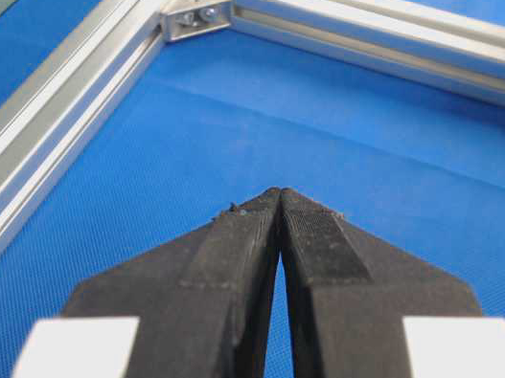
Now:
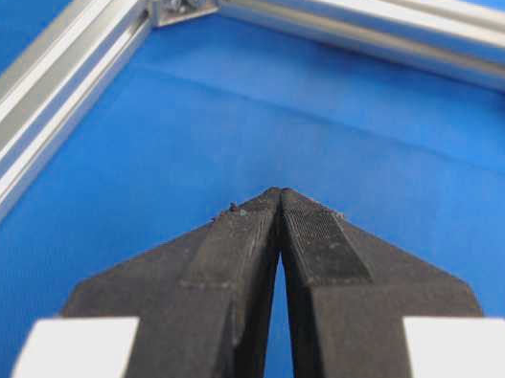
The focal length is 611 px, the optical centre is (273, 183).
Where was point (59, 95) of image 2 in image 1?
[73, 110]
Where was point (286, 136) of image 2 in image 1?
[297, 152]
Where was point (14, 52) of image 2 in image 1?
[29, 65]
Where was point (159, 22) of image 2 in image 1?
[172, 37]
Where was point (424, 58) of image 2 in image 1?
[436, 76]
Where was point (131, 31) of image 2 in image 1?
[144, 46]
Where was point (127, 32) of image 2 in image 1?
[141, 47]
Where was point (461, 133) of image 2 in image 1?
[471, 151]
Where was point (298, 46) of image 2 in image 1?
[310, 62]
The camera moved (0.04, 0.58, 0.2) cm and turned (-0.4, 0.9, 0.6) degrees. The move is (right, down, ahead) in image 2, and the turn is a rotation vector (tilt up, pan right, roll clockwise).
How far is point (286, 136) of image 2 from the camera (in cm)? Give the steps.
Same point in image 1: (297, 152)
Lens distortion: small
With the camera's turn undone = (297, 152) rotated by (0.4, -0.9, -0.6) degrees = (287, 148)
Disparity in y = 148 − 136 = 12 px
Pixels from centre = 148 − 183 = -35 px
Depth = (focal length × move down − pixels from centre × move ahead) / disparity = (611 × 0.58 − (-35) × 0.2) / 12 = (354.38 − (-7)) / 12 = 361.38 / 12 = 30.1 cm
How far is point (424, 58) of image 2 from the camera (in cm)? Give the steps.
Same point in image 1: (436, 76)
Lens distortion: small
With the camera's turn undone = (436, 76) rotated by (0.4, -0.9, -0.6) degrees = (425, 70)
Disparity in y = 70 − 58 = 12 px
Pixels from centre = 70 − 183 = -113 px
Depth = (focal length × move down − pixels from centre × move ahead) / disparity = (611 × 0.58 − (-113) × 0.2) / 12 = (354.38 − (-22.6)) / 12 = 376.98 / 12 = 31.4 cm
